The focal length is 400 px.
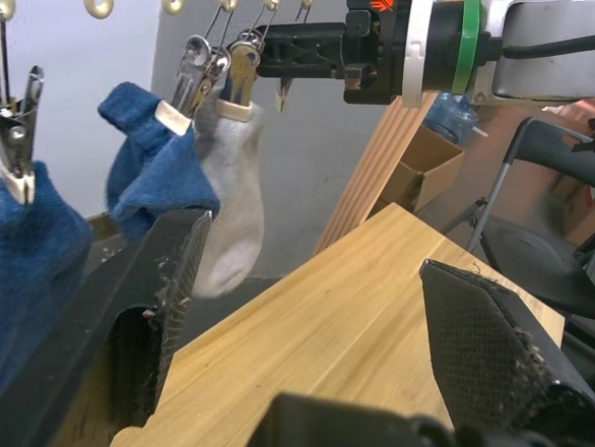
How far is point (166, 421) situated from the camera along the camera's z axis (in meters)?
0.325

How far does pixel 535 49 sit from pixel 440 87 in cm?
4.7

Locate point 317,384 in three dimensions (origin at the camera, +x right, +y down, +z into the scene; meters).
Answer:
(0.019, 0.154, 0.380)

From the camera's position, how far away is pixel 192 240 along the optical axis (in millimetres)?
80

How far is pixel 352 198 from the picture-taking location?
0.537m

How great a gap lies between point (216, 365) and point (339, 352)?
0.128 meters

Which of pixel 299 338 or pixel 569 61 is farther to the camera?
pixel 299 338

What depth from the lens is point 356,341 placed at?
0.432 m

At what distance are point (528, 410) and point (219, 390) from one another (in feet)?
1.093

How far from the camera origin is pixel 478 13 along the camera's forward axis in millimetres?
196

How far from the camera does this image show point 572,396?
0.192 feet

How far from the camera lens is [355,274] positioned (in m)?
0.521

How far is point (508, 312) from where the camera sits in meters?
0.072

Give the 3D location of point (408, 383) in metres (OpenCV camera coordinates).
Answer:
(0.112, 0.161, 0.401)

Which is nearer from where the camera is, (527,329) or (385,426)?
(385,426)

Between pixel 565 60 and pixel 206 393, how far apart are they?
347 mm

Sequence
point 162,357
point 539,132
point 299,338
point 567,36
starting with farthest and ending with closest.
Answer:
point 539,132, point 299,338, point 567,36, point 162,357

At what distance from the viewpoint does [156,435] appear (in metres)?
0.314

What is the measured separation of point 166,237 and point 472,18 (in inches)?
7.63

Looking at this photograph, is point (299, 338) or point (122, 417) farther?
point (299, 338)

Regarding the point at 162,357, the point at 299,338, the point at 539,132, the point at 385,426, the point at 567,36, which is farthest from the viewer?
the point at 539,132

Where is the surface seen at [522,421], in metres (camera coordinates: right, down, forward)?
(0.036, 0.032, 0.063)
